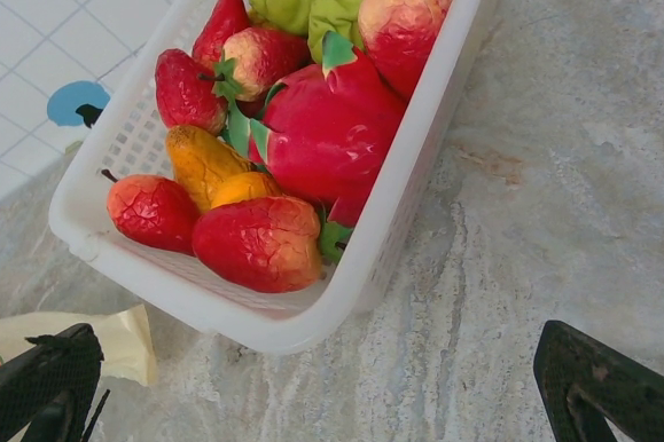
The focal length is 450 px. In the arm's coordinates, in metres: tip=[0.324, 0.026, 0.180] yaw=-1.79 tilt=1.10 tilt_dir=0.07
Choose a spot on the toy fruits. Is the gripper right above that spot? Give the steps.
Toy fruits: at (315, 127)
Going straight down, the gripper lands at: (489, 418)
Error right in the image ~ -0.043 m
Error up in the image ~ 0.133 m
Image right, in the arm's axes = (cos(yaw), sin(yaw)) = (cos(-1.79), sin(-1.79)) = (-0.217, -0.976)
Image up, in the arm's axes = (-sin(yaw), cos(yaw)) = (0.976, -0.217)
Move = error right * image right + error up * image up = -0.043 * (-0.217, -0.976) + 0.133 * (0.976, -0.217) = (0.139, 0.013) m
Goal = tip + move = (0.324, 0.026) + (0.139, 0.013) = (0.463, 0.039) m
Length of the move = sqrt(0.139**2 + 0.013**2) = 0.140 m
Lined up (within 0.02 m)? 0.140 >= 0.02, so no
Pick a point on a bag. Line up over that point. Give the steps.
Bag: at (126, 342)
Going straight down, the gripper lands at: (489, 418)
Error right in the image ~ -0.217 m
Error up in the image ~ 0.050 m
Image right, in the arm's axes = (cos(yaw), sin(yaw)) = (cos(-1.79), sin(-1.79)) = (-0.217, -0.976)
Image up, in the arm's axes = (-sin(yaw), cos(yaw)) = (0.976, -0.217)
Move = error right * image right + error up * image up = -0.217 * (-0.217, -0.976) + 0.050 * (0.976, -0.217) = (0.096, 0.201) m
Goal = tip + move = (0.324, 0.026) + (0.096, 0.201) = (0.420, 0.227) m
Length of the move = sqrt(0.096**2 + 0.201**2) = 0.223 m
Lined up before the move (within 0.02 m)? 0.223 >= 0.02, so no
